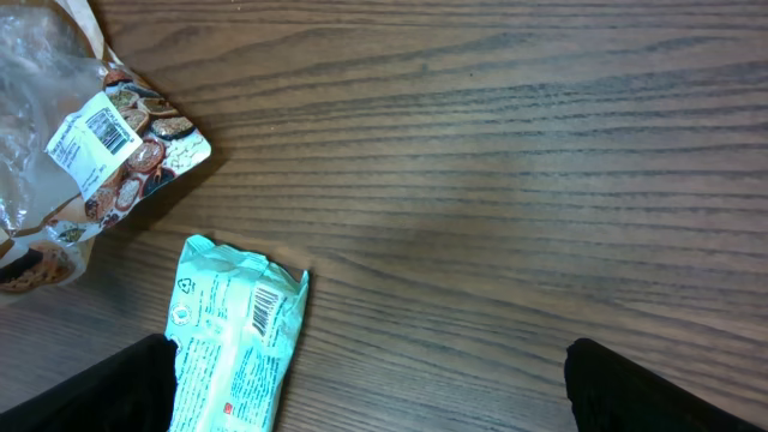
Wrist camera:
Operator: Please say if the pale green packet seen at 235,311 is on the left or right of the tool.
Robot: That's left.
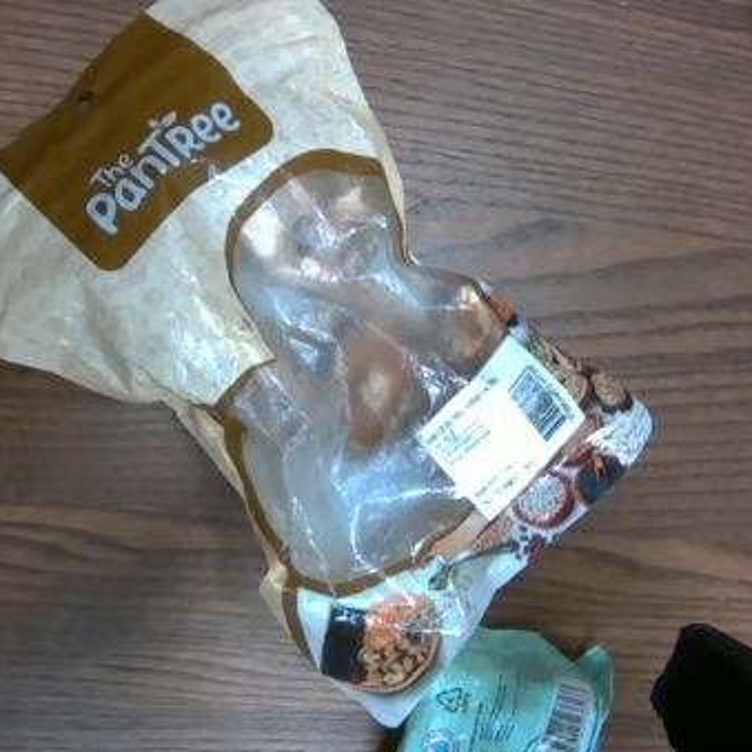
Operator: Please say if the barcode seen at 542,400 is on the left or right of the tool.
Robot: That's right.
